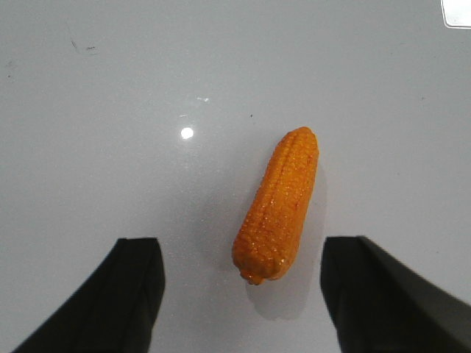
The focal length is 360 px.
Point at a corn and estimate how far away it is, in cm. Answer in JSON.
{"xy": [266, 245], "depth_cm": 25.6}
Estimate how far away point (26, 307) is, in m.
0.295
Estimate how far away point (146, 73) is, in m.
0.384
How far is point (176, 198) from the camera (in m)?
0.324
